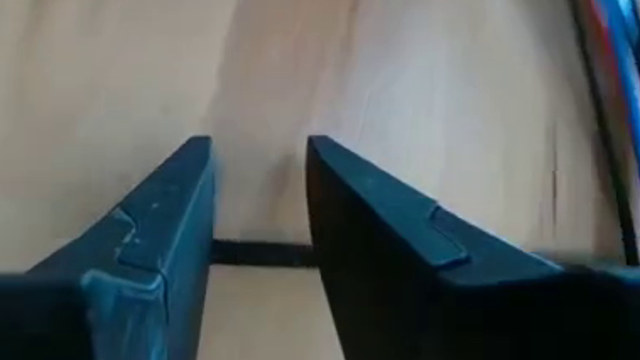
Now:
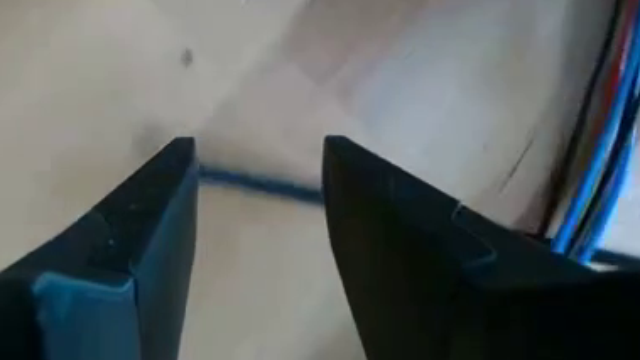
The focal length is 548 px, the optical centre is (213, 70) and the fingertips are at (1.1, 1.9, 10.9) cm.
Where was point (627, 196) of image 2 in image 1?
out of view
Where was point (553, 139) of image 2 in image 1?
[578, 134]
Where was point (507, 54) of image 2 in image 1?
[474, 50]
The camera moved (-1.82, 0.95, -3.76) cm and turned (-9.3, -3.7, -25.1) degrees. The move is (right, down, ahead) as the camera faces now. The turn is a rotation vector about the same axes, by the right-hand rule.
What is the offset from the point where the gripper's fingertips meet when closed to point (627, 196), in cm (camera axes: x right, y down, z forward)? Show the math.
In image 1: out of view, so can't triangulate
Depth ≈ 16.6 cm
Right of the camera ≈ 12.7 cm
Down from the camera ≈ 3.9 cm
Offset = (right, down, depth) - fingertips = (12.7, 3.9, 16.6) - (1.1, 1.9, 10.9) = (11.6, 2.0, 5.7) cm
Is that point where the fingertips would close? no
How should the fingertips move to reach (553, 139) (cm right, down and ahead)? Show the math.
In image 1: (578, 134)
Lens distortion: small
With the camera's turn undone = (578, 134) rotated by (9.3, 3.7, 25.1) degrees = (574, 207)
Shift in y = 207 - 139 = 68 px
Pixels from centre = 207 - 70 = 137 px
Depth = (focal length * move down - pixels from centre * move ahead) / shift = (548 * 0.95 - 137 * (-3.76)) / 68 = (520.6 - (-515.12)) / 68 = 1035.72 / 68 = 15.2 cm
Right of the camera = (x - centre x) * depth / focal length = (553 - 213) * 15.2 / 548 = 9.4 cm
Down from the camera = (y - centre y) * depth / focal length = (139 - 70) * 15.2 / 548 = 1.9 cm
Offset = (right, down, depth) - fingertips = (9.4, 1.9, 15.2) - (1.1, 1.9, 10.9) = (8.3, 0.0, 4.3) cm
Is that point where the fingertips would close? no
